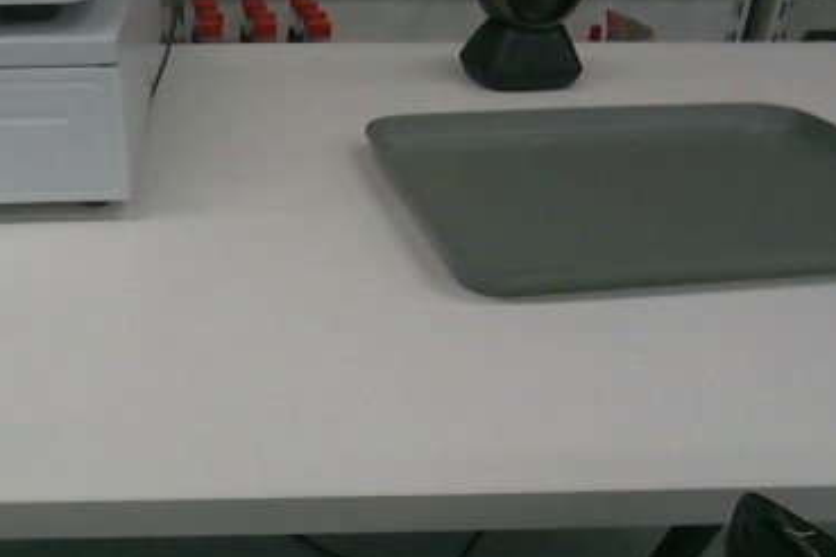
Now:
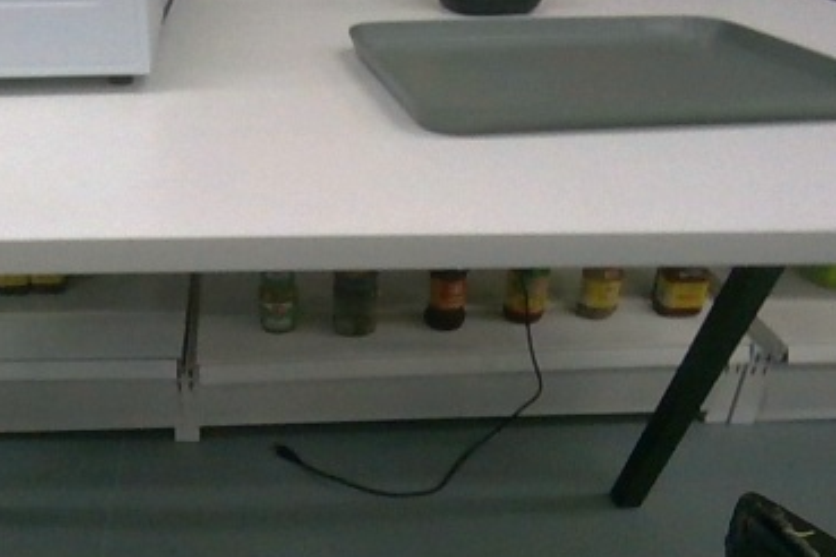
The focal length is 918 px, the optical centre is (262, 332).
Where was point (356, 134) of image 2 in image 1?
[378, 291]
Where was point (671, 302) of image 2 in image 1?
hidden
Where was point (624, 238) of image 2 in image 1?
[729, 484]
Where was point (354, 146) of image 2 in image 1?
[376, 313]
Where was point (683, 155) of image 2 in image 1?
[780, 326]
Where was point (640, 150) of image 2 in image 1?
[726, 318]
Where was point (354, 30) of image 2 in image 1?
[371, 127]
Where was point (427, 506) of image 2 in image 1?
out of view
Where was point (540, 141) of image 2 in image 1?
[603, 303]
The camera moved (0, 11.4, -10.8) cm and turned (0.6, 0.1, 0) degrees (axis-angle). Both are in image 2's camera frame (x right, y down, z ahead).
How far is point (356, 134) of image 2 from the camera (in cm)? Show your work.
Match in image 1: (378, 291)
Lens distortion: small
With the camera's turn undone = (378, 291) rotated by (-0.6, -0.1, 0) degrees = (376, 301)
Parallax in y = 301 - 134 = 167 px
Pixels from centre = 301 - 332 = -31 px
Depth = (focal length × move down - pixels from centre × move ahead) / parallax = (918 × 11.4 - (-31) × (-10.8)) / 167 = (10465.2 - 334.8) / 167 = 10130.4 / 167 = 60.7 cm
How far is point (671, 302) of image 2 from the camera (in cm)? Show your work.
Match in image 1: hidden, so can't triangulate
Depth ≈ 152.7 cm
